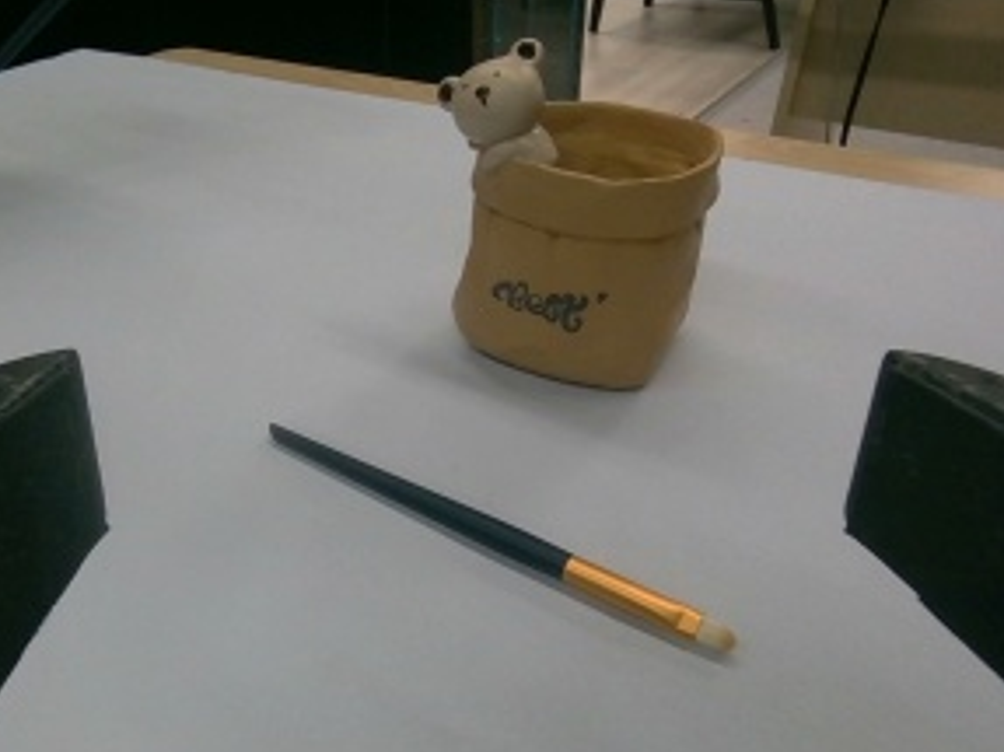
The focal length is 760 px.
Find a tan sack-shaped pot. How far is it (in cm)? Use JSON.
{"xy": [589, 246], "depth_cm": 23.1}
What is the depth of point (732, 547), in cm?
20.7
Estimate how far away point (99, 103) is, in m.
0.561
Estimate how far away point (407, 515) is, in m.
0.223
